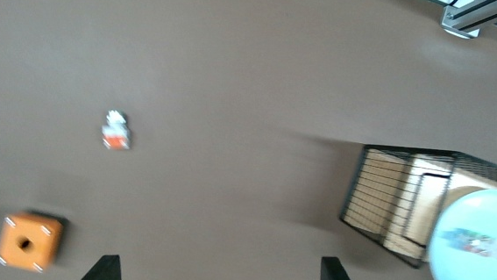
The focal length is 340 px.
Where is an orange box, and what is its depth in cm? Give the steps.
Location: (30, 240)
Edges: (22, 268), (36, 214)
Span in the image = √((36 − 22)² + (268 − 214)²) = 56 px
True span ≈ 8.7 cm
Depth = focal length × true span ÷ span in the image = 340 × 8.7 ÷ 56 = 52.8 cm
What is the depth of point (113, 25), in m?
0.610
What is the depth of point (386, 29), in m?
0.659
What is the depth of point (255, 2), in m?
0.633
